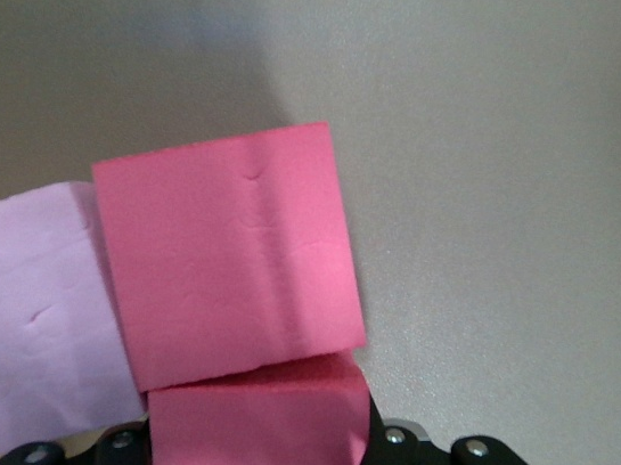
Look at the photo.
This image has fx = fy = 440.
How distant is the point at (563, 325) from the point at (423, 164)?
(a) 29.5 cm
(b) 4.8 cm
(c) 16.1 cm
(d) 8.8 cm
(d) 8.8 cm
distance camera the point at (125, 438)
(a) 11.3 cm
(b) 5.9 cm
(a) 11.3 cm
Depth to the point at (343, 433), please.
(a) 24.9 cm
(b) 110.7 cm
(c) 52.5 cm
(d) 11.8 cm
(d) 11.8 cm
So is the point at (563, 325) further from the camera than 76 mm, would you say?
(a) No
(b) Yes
(b) Yes
